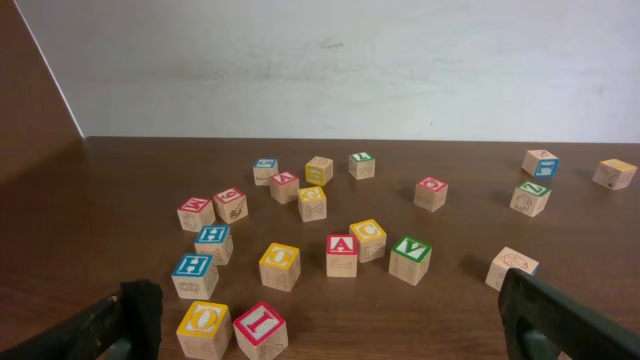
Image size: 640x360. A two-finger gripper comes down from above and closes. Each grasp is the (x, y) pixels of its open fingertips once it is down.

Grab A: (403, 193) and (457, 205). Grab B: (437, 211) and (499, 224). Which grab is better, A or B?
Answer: A

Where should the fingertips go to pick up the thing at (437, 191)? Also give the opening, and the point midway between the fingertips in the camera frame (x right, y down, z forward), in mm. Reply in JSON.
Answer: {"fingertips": [[404, 195], [455, 204]], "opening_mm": 66, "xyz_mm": [143, 25, 428]}

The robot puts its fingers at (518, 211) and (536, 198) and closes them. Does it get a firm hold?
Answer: Yes

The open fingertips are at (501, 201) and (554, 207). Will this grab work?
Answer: Yes

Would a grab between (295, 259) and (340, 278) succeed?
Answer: No

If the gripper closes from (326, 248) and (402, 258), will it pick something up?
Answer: No

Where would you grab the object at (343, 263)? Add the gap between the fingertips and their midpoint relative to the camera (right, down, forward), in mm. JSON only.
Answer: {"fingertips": [[320, 253], [363, 274]], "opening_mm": 52, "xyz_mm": [21, 84, 331]}

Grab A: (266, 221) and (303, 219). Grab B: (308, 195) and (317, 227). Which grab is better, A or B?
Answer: B

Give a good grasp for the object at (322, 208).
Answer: [[292, 212], [331, 207]]

